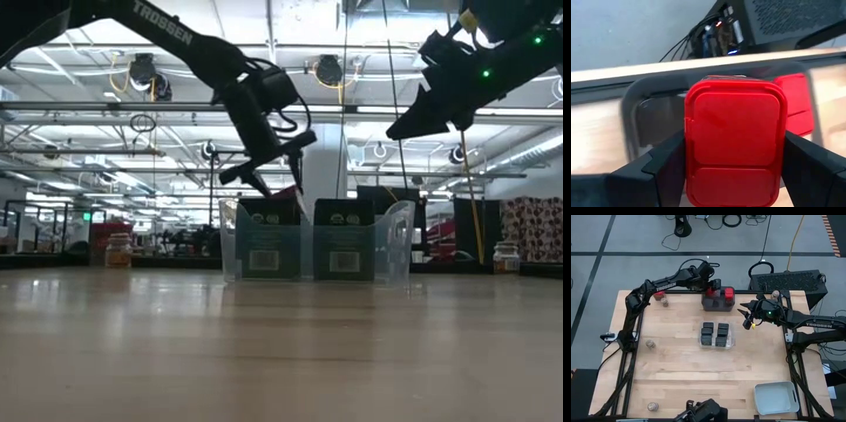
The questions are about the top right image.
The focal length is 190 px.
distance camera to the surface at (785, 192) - 27.9 cm
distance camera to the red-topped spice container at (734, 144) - 8.3 cm
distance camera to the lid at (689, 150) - 8.4 cm
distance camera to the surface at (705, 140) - 8.3 cm
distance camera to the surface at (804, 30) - 77.9 cm
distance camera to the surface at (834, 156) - 6.6 cm
